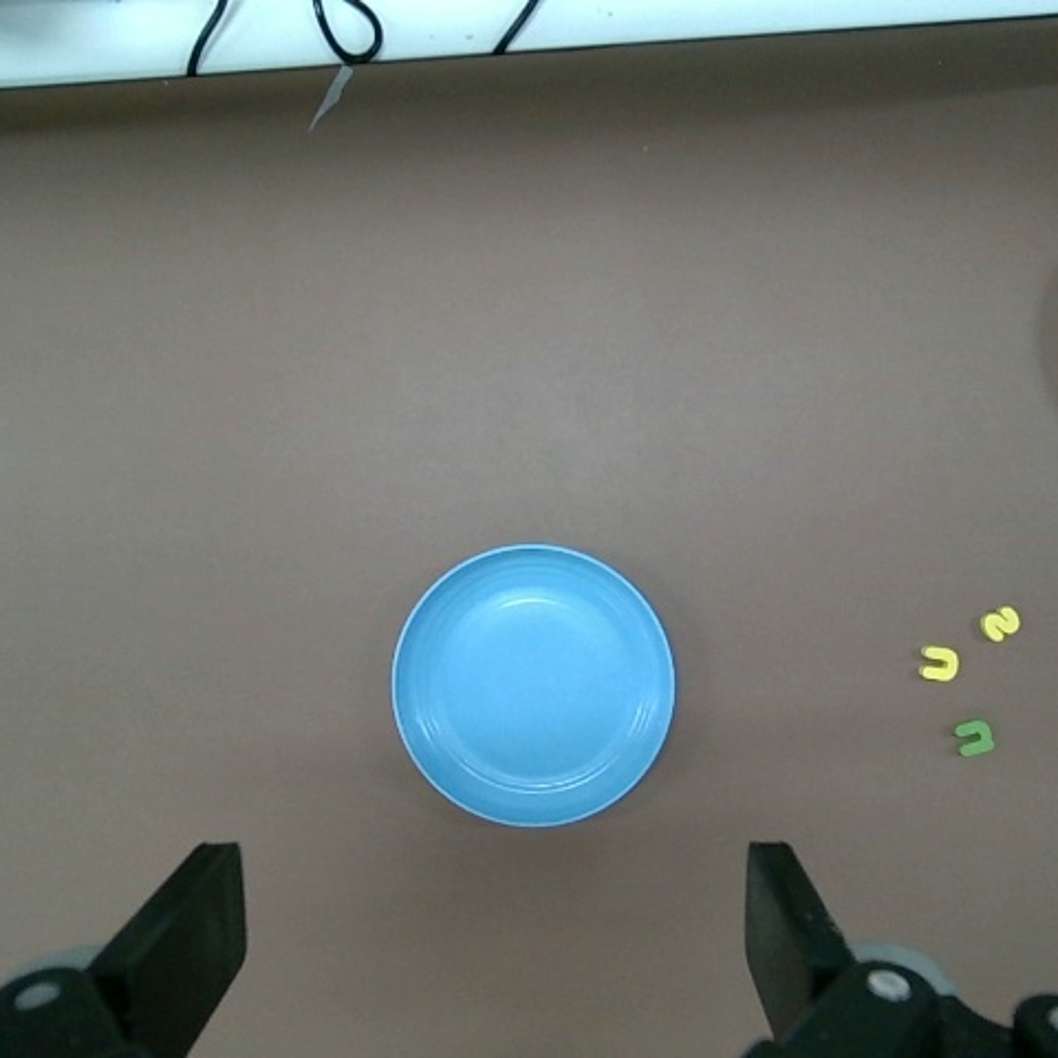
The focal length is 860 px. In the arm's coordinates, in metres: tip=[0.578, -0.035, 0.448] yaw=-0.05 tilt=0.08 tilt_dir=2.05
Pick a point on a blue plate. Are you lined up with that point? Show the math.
Blue plate: pixel (532, 666)
Going straight down, the gripper lands at: (564, 614)
Error right in the image: about -0.024 m
Error up in the image: about -0.037 m
Image right, in the arm's axes = (cos(yaw), sin(yaw)) = (cos(-0.05), sin(-0.05)) = (0.999, -0.050)
Image up, in the arm's axes = (-sin(yaw), cos(yaw)) = (0.050, 0.999)
Move = error right * image right + error up * image up = -0.024 * (0.999, -0.050) + (-0.037) * (0.050, 0.999) = (-0.026, -0.036) m
Goal = tip + move = (0.578, -0.035) + (-0.026, -0.036) = (0.552, -0.071) m
Distance to move = sqrt((-0.026)^2 + (-0.036)^2) = 0.044 m
Lined up (within 0.02 m)? 0.044 >= 0.02, so no
